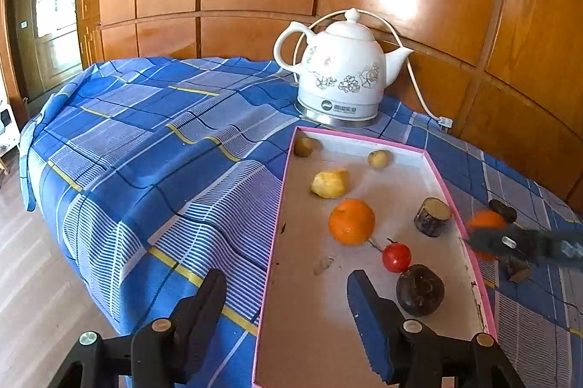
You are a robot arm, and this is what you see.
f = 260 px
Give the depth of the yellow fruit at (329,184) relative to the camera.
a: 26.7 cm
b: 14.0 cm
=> a
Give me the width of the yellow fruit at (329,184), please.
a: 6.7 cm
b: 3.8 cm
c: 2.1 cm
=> b
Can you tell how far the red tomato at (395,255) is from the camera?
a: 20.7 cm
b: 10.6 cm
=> a
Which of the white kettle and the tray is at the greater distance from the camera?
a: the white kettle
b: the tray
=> a
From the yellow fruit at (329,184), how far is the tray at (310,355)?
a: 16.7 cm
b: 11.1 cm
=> a
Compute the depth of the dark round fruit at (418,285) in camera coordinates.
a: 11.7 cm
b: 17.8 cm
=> b
